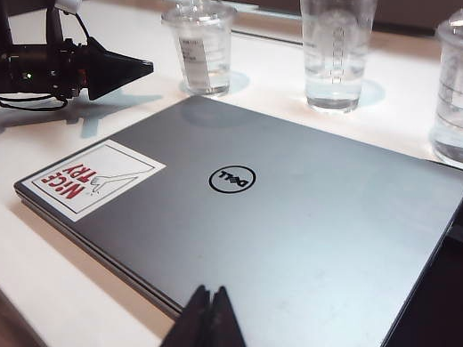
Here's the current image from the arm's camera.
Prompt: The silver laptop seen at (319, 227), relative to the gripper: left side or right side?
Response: Hmm, right.

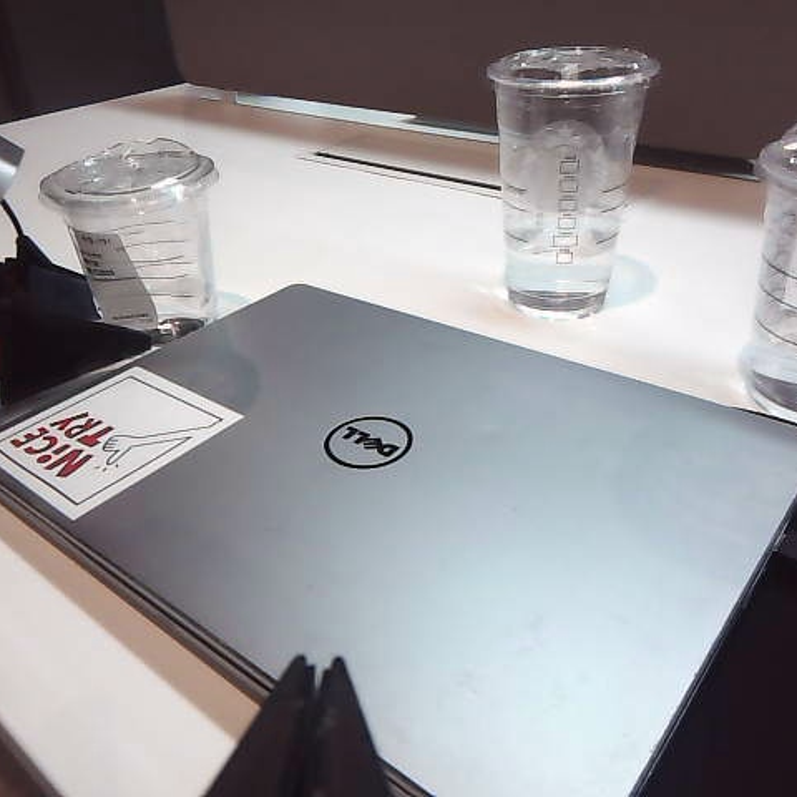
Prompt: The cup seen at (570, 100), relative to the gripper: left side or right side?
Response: Hmm, right.

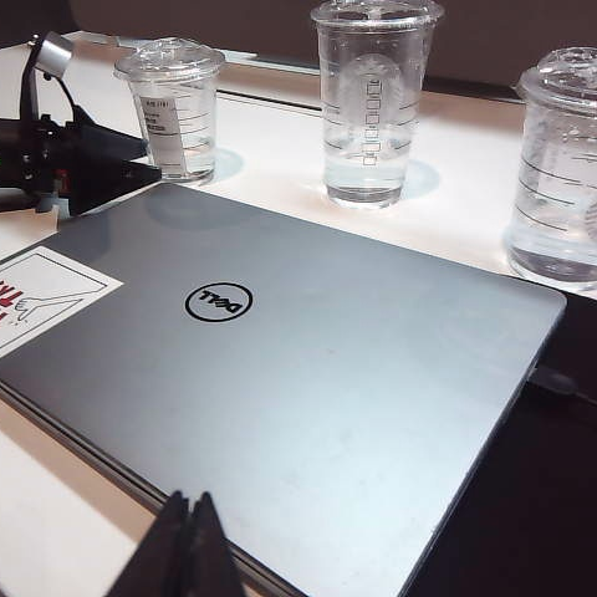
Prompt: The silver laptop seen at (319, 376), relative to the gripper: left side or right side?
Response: Hmm, right.

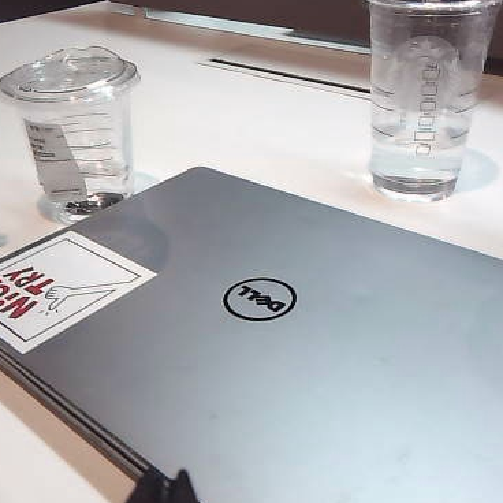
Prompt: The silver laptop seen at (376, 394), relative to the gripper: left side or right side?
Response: Hmm, right.

